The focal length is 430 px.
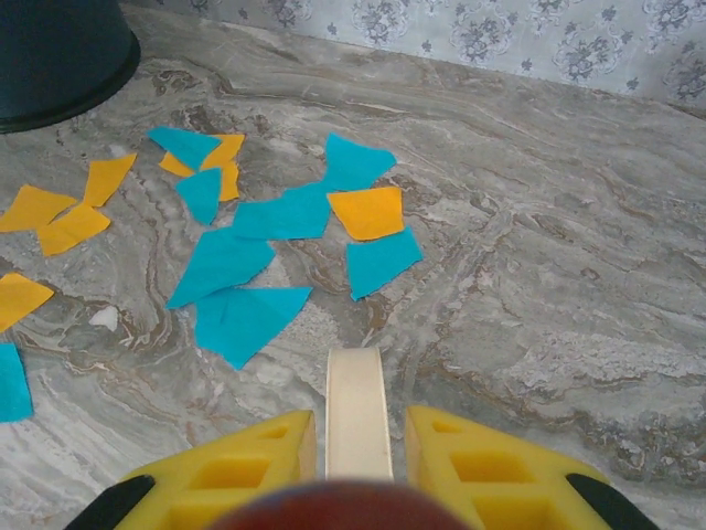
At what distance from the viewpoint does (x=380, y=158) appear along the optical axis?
1.360 feet

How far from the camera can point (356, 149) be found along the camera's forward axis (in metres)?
0.421

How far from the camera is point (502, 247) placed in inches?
14.15

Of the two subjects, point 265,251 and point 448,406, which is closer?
point 448,406

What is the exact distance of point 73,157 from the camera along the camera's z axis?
0.405 metres

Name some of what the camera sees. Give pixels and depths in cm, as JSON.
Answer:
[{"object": "cream handle", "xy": [355, 420], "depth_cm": 8.8}]

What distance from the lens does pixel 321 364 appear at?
0.982 ft

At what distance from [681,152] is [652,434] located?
11.94 inches

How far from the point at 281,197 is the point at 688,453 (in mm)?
350

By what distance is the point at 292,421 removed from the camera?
82 mm

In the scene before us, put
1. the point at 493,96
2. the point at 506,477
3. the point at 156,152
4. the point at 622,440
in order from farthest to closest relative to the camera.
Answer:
the point at 493,96
the point at 156,152
the point at 622,440
the point at 506,477

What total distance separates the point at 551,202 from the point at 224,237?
0.951 feet

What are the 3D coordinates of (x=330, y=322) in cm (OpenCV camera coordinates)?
(-1.8, 4.2, 31.7)

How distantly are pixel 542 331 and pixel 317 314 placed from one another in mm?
167

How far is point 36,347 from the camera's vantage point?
0.985 feet

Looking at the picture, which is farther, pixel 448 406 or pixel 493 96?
pixel 493 96

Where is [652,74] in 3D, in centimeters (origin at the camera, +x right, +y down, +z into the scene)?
(32.2, -20.6, 46.1)

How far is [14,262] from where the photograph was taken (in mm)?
338
